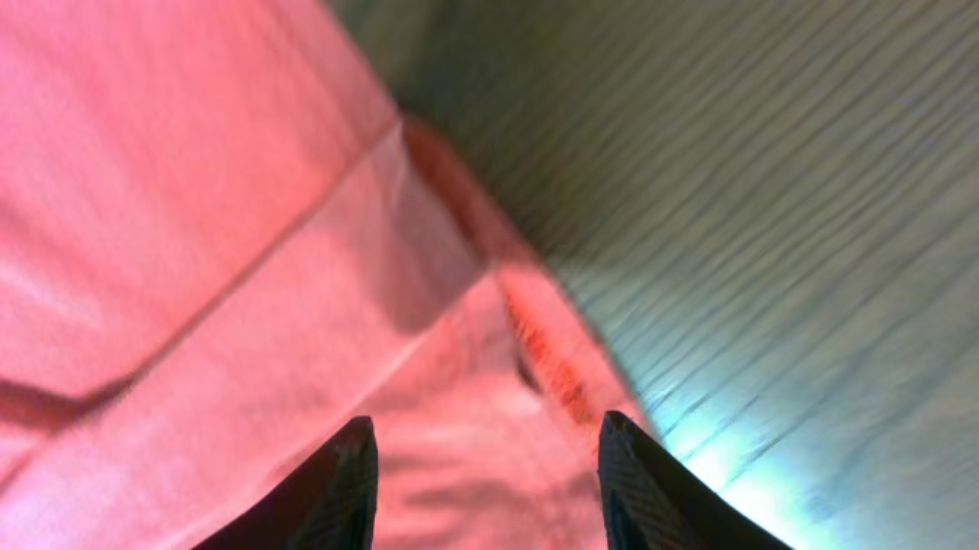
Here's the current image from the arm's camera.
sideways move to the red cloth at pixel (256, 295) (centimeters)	7 left
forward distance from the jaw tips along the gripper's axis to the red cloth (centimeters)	7
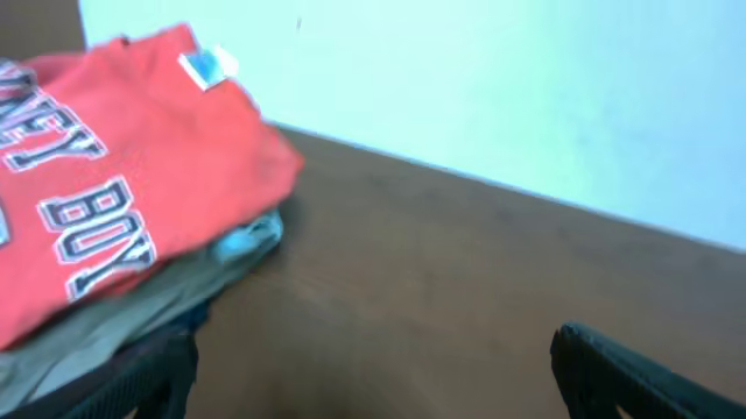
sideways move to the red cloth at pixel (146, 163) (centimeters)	16 left
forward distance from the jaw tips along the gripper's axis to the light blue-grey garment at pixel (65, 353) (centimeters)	9
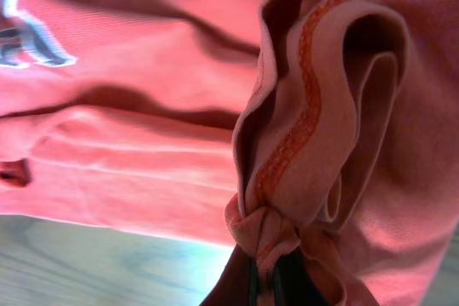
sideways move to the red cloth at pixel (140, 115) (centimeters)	7 left
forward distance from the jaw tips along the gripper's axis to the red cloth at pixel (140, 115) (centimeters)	7
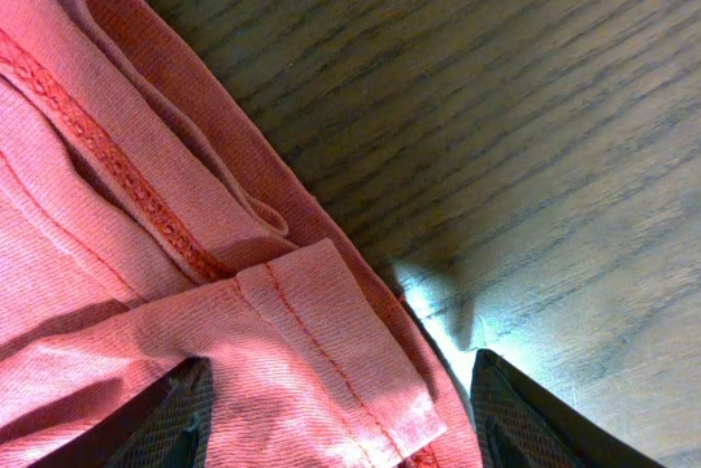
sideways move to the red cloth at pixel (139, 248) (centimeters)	4 left
